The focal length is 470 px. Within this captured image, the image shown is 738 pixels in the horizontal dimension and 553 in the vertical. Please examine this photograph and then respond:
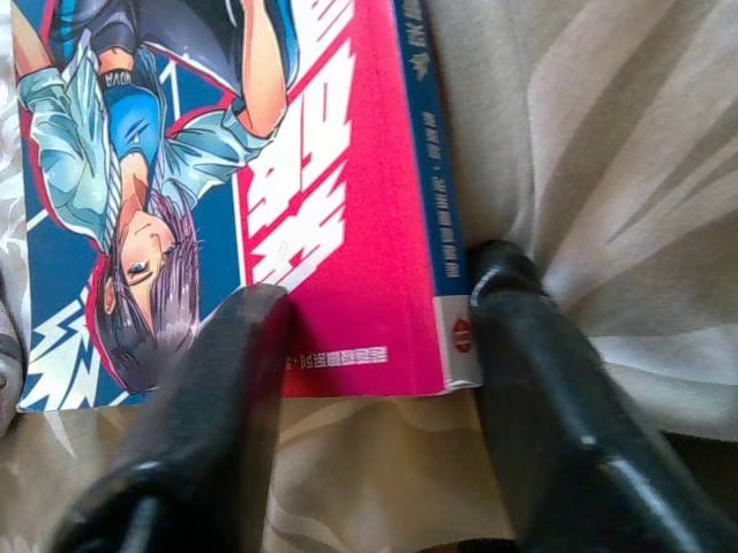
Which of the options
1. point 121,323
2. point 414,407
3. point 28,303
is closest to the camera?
point 414,407

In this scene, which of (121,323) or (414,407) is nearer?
(414,407)

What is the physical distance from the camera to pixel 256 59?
0.351ft

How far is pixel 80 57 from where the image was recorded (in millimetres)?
154

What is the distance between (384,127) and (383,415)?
0.216 ft

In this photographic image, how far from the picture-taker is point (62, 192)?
163 millimetres

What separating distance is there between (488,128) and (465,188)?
12 mm

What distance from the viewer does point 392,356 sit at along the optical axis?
0.085m

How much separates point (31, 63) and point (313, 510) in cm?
18.2

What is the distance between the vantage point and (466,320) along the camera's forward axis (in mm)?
83

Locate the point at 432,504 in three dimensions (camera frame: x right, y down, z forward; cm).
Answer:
(1.6, 5.5, 11.0)

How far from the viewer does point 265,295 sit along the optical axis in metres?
0.097

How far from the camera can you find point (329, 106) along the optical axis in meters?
0.103

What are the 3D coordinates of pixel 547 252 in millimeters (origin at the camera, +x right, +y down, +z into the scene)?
(35, -4, 88)

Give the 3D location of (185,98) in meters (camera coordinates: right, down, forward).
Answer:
(-0.048, -0.047, 0.124)

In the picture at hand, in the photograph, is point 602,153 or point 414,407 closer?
point 602,153

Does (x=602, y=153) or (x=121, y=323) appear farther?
(x=121, y=323)

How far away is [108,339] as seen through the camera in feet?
0.506

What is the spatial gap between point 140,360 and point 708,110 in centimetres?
15.6

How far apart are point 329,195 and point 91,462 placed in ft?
0.508

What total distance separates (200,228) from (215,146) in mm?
24

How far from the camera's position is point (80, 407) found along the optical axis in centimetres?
15.2

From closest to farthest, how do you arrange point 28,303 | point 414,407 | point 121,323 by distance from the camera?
1. point 414,407
2. point 121,323
3. point 28,303
